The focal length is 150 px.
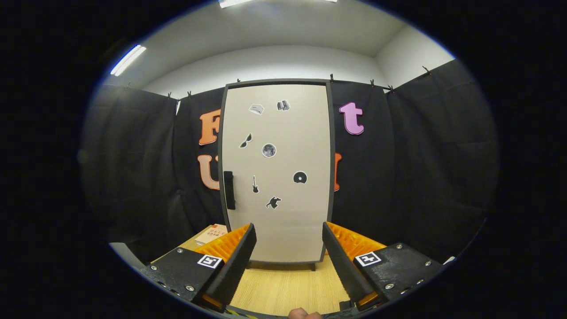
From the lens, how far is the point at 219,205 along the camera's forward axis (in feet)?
3.295

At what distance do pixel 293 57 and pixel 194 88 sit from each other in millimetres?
1047

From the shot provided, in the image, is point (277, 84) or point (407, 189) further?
point (407, 189)

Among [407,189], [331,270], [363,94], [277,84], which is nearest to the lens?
[277,84]

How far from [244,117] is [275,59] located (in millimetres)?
1200

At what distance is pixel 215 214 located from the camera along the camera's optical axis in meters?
1.011

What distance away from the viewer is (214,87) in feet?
3.356

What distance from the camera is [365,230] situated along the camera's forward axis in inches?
38.49

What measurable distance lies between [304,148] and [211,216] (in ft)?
3.422

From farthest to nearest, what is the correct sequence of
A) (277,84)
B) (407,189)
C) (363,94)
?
(363,94), (407,189), (277,84)

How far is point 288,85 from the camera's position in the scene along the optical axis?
41.9 cm

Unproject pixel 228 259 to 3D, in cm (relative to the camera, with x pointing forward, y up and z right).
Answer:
(7.6, -7.8, -4.2)

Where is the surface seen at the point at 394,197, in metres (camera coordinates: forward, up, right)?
(0.894, -0.289, 0.843)

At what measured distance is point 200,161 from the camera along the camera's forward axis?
976 millimetres

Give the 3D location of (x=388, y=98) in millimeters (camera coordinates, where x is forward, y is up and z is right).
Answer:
(852, 630, 825)

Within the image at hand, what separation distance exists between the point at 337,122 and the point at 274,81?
66.3 centimetres

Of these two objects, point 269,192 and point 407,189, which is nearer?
point 269,192

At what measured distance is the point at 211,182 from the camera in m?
0.980

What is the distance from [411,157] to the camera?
2.409 feet

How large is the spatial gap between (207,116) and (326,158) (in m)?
1.036

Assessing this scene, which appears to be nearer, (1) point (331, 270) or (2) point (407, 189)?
(1) point (331, 270)

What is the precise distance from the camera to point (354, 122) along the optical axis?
93.5 cm

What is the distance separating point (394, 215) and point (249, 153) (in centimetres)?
117.9
